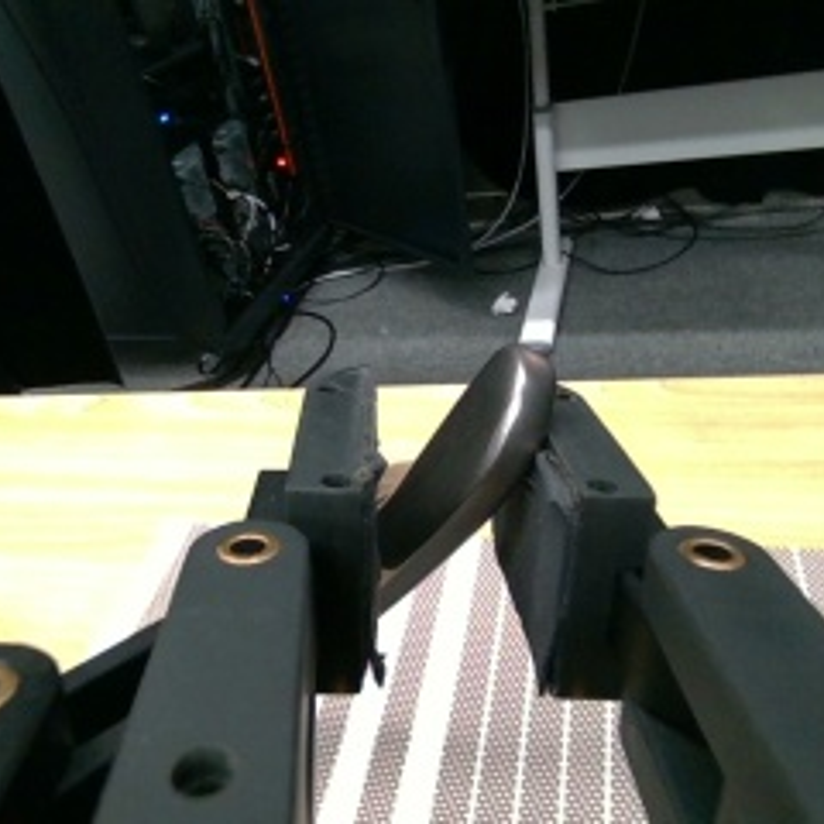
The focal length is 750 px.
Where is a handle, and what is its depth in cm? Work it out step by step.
Location: (475, 441)
Opposite edges: (419, 454), (497, 509)
Apparent size = √((497 − 419)² + (509 − 454)²) = 95 px
True size ≈ 1.2 cm
Depth = focal length × true size / apparent size = 750 × 1.2 / 95 = 9.5 cm
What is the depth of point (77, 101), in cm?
133.8
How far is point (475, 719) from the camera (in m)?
0.243
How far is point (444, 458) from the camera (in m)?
0.093
